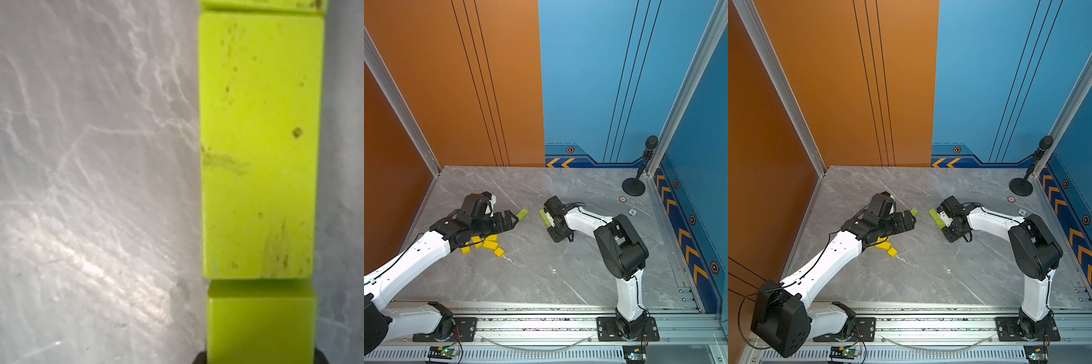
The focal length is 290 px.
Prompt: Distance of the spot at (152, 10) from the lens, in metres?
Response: 0.087 m

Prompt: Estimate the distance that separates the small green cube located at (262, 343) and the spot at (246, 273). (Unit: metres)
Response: 0.020 m

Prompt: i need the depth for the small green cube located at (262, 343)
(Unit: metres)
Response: 0.075 m

